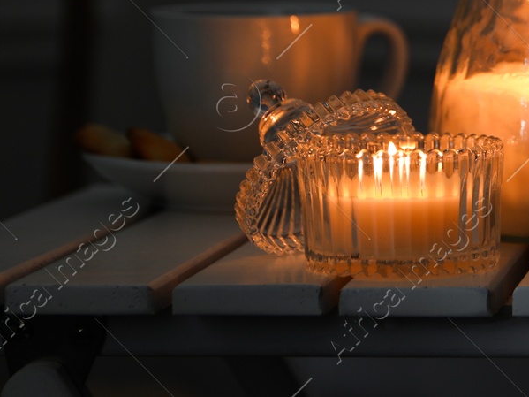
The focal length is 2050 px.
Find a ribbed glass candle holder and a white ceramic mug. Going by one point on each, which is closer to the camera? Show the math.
Ribbed glass candle holder: at (401, 203), depth ≈ 87.3 cm
White ceramic mug: at (250, 55), depth ≈ 102.6 cm
Comparison: 87.3 < 102.6
Closer to the camera: ribbed glass candle holder
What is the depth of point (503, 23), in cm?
96.1
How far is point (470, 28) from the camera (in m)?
0.97
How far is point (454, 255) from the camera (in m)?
0.87
